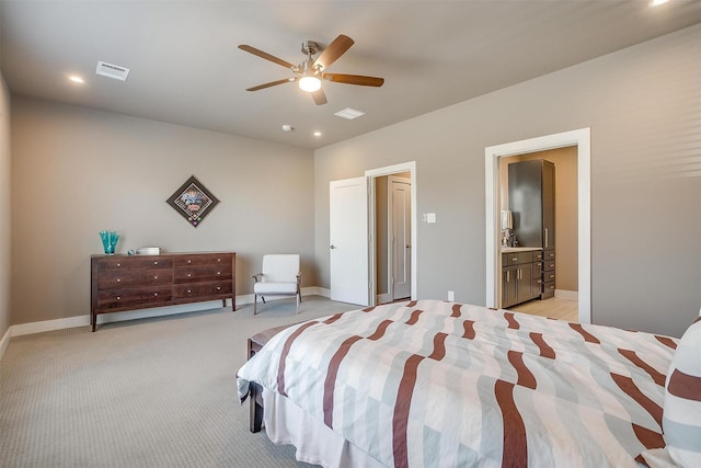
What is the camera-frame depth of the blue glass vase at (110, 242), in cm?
416.8
